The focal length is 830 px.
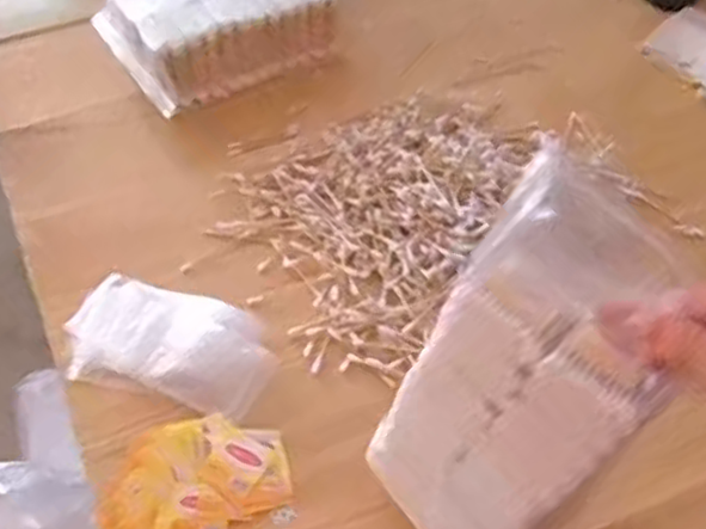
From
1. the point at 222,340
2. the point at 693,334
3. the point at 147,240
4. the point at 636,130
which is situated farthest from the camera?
the point at 636,130

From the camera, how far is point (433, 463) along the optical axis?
47.4 cm

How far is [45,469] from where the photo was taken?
2.837 ft

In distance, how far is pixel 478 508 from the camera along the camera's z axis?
458mm

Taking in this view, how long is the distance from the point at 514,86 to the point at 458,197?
0.553ft

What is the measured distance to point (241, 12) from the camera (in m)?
0.764

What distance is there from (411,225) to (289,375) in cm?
16.1

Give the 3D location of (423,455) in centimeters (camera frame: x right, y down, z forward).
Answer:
(4.1, 11.2, 47.8)

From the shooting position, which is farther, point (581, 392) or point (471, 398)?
point (471, 398)

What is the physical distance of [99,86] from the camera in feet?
2.700

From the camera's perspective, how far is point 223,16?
0.763 meters

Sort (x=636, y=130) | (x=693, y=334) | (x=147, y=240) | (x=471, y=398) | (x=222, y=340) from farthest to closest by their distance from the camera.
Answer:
(x=636, y=130) > (x=147, y=240) > (x=222, y=340) > (x=471, y=398) > (x=693, y=334)

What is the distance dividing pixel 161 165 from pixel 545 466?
469 millimetres

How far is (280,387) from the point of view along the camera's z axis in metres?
0.594

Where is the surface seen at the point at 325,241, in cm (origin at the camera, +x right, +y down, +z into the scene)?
(-2.2, -1.8, 67.5)

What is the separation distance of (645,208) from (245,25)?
38.5cm

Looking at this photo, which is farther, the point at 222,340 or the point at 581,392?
the point at 222,340

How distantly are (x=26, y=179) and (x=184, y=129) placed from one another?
0.147m

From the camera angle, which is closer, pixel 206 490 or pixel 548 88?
pixel 206 490

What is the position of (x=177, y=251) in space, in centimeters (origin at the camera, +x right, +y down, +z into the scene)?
(-14.4, -1.0, 68.3)

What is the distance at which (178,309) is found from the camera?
2.066 feet

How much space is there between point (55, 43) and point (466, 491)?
0.675 metres

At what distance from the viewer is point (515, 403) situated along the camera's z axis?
16.54 inches
